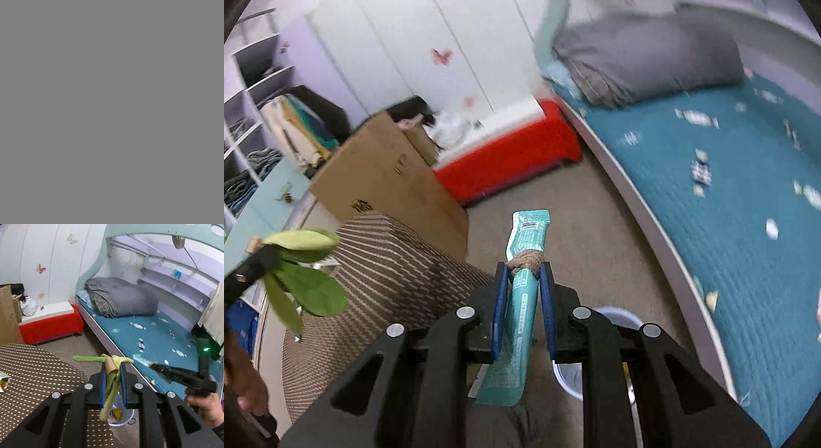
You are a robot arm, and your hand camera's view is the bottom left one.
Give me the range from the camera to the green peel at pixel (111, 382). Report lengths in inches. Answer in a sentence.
It's about 4.3 inches away.
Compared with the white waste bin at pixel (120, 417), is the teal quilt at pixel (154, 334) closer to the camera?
No.
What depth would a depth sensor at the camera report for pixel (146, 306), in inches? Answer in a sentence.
It's about 47.7 inches away.
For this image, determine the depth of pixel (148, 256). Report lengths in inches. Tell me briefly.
About 57.4 inches.
